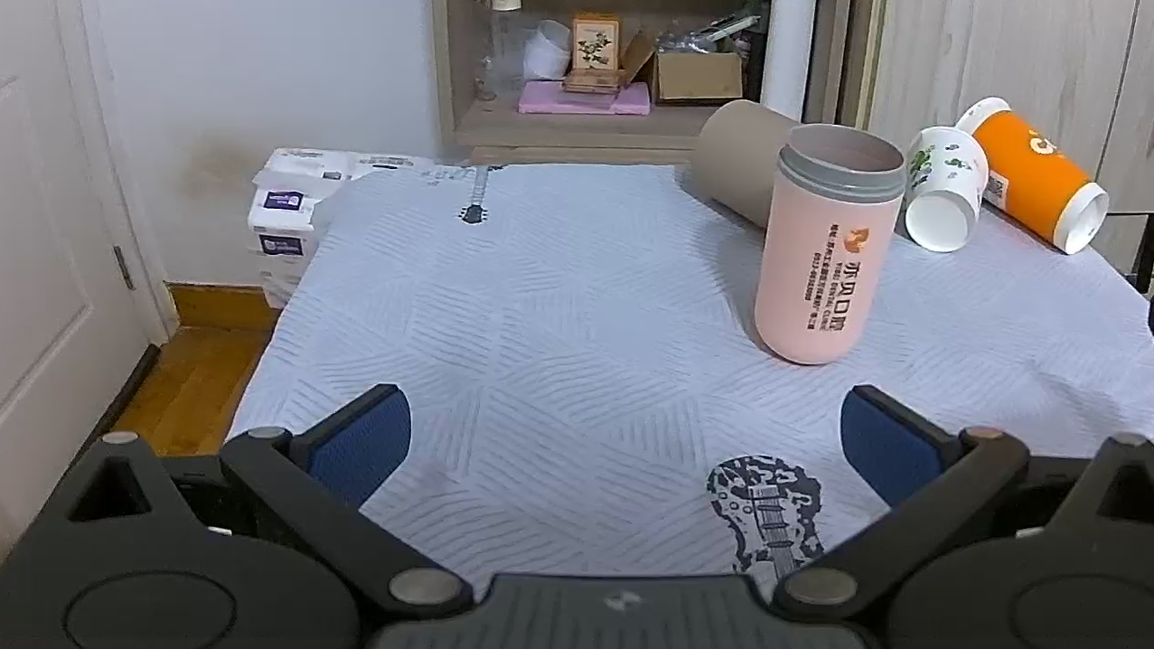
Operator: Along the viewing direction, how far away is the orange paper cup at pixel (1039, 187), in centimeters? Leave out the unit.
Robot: 45.4
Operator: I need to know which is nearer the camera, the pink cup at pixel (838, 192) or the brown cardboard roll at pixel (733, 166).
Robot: pink cup
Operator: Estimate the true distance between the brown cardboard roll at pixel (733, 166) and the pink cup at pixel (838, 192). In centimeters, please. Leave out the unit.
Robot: 16.7
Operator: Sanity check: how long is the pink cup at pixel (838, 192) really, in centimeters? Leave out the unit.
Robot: 12.2
